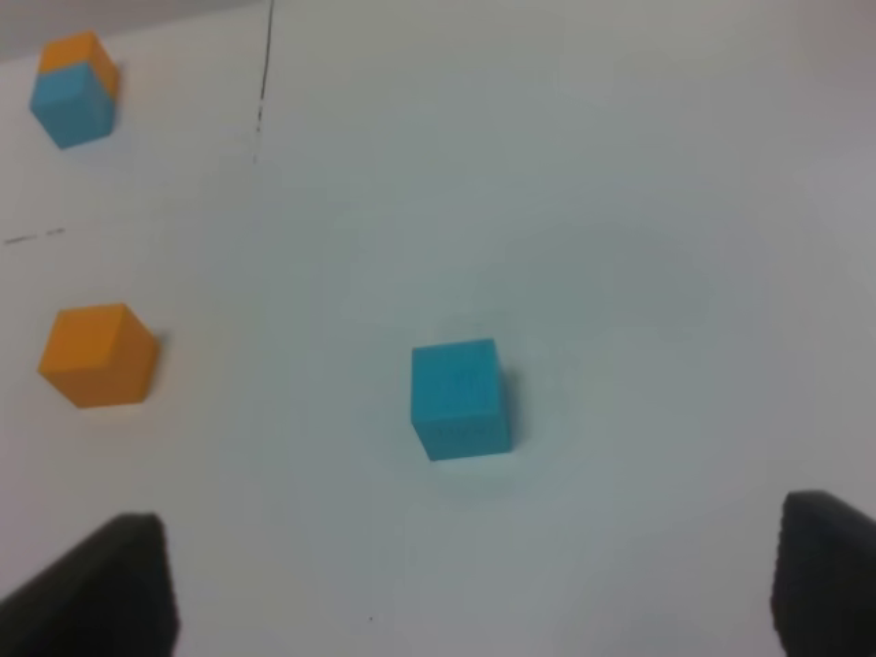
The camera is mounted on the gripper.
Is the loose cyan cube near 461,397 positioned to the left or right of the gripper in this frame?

right

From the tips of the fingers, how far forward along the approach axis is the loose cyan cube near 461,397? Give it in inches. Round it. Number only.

9

